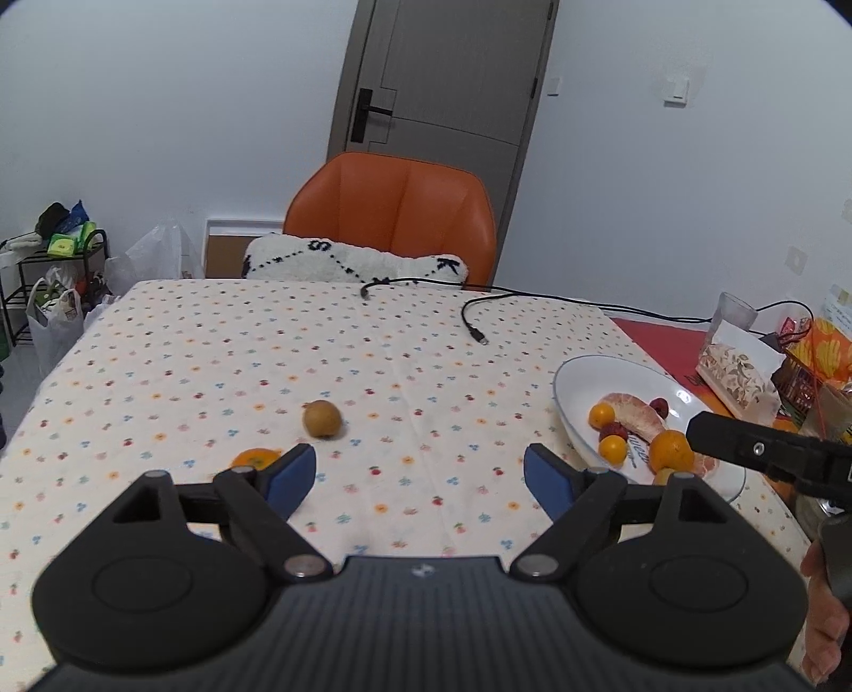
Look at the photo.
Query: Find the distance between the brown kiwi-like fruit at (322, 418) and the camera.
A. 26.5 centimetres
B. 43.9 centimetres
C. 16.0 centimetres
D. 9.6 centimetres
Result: A. 26.5 centimetres
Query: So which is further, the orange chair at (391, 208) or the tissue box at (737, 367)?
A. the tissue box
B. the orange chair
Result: B. the orange chair
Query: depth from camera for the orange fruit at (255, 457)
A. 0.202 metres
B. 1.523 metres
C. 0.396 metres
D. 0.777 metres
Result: A. 0.202 metres
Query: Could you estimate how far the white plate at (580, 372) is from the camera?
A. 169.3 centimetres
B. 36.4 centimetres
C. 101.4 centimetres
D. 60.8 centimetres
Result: B. 36.4 centimetres
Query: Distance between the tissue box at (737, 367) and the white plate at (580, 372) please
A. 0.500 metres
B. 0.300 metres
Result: B. 0.300 metres
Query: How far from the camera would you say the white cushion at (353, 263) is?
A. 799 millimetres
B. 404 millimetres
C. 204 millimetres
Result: A. 799 millimetres
